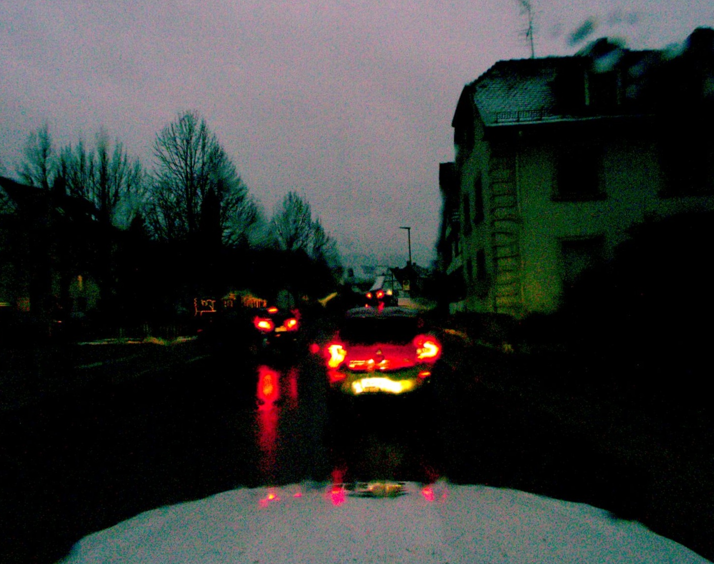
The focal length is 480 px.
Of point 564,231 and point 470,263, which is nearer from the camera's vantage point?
point 564,231

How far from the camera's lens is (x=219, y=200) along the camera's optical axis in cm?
2711

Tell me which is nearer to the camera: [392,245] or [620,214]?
[392,245]

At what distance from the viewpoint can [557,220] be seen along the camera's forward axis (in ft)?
47.3

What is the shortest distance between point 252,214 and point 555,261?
17343 millimetres

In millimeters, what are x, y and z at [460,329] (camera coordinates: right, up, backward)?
(3827, -1712, -17667)

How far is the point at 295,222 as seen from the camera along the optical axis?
46528mm

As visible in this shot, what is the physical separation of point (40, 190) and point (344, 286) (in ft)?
198

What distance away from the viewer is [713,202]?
551 inches

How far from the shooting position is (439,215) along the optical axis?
29.7m

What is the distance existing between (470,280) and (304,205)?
2910 centimetres

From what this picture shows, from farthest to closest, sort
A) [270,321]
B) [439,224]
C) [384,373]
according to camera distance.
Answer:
[439,224] → [270,321] → [384,373]

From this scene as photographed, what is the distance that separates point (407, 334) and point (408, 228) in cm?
141

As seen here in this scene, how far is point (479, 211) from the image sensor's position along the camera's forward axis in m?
17.7

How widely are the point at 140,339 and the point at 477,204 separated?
14250 millimetres

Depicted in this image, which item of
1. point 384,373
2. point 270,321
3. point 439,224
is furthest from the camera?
point 439,224

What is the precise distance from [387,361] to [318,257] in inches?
1614

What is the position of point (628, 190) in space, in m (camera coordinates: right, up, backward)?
(8.01, 2.66, -14.24)

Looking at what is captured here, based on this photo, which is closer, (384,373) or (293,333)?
(384,373)

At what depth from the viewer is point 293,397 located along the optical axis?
7.81 m

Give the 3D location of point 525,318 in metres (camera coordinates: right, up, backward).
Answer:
(4.35, -0.94, -12.34)

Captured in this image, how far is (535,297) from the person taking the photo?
14.3 meters

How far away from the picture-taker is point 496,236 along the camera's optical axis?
14566 mm
